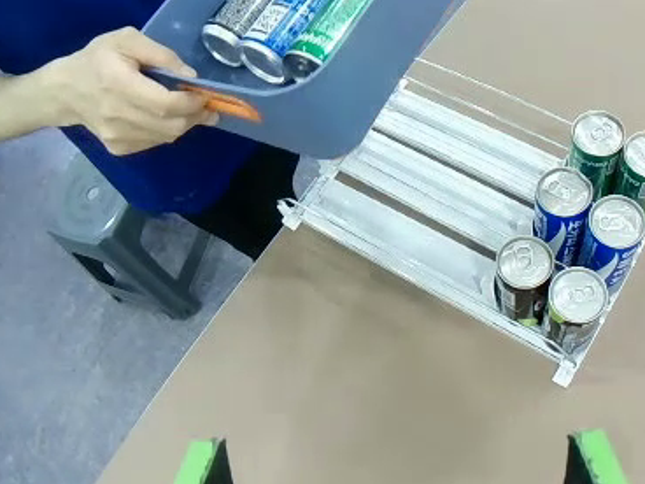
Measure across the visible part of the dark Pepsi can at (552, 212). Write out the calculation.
Physical size ~ 4.4 cm
Edges: (535, 209), (583, 220)
Size in pixels = sqrt((583 - 535)**2 + (220 - 209)**2) = 49 px
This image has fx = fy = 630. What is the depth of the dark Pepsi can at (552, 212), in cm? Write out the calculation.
Distance = focal length * physical size / size in pixels = 630 * 4.4 / 49 = 56.6 cm
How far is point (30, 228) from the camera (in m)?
1.955
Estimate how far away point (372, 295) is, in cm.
69.7
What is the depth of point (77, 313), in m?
1.780
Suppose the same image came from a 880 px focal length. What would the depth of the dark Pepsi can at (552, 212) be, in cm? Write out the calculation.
Distance = focal length * physical size / size in pixels = 880 * 4.4 / 49 = 79.0 cm
